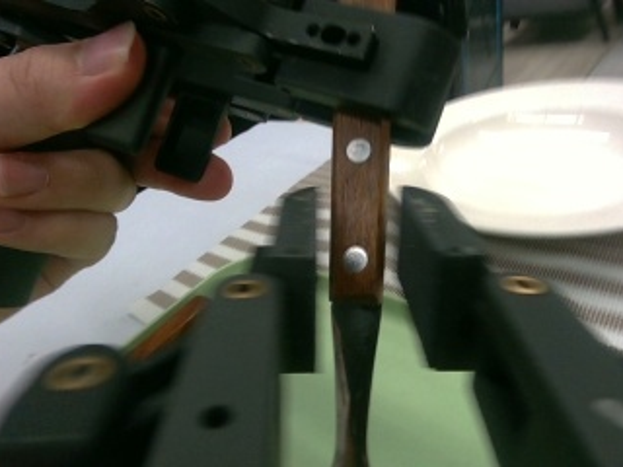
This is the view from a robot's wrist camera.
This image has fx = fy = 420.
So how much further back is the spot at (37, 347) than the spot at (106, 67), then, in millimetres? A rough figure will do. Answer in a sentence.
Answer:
The spot at (37, 347) sits 172 mm further back.
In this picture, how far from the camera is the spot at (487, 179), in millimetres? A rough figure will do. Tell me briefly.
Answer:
Maybe 296 mm.
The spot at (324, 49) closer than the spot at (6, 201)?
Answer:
Yes.
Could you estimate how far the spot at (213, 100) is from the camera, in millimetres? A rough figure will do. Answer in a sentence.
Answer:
I'd say 132 mm.
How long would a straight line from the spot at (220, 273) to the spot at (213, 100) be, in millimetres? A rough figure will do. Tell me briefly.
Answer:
Around 157 mm.
